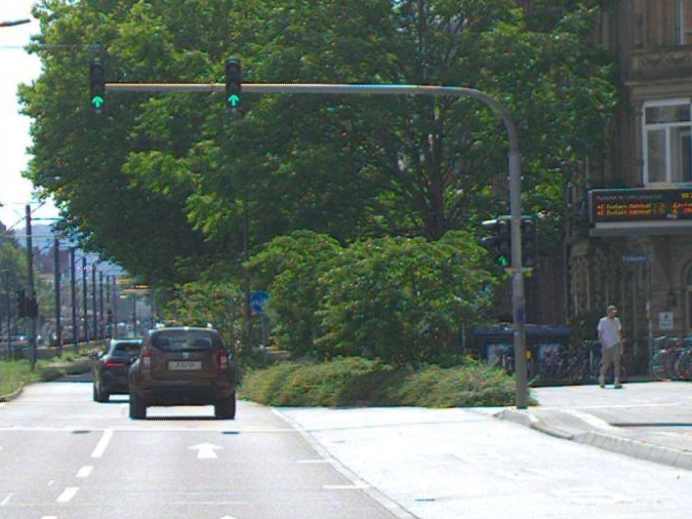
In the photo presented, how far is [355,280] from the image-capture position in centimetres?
7694

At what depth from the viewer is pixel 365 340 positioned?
7775cm

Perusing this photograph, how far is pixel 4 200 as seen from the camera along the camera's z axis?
7991 cm

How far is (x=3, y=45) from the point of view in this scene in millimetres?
79847

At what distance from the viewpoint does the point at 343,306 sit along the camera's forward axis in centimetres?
7843
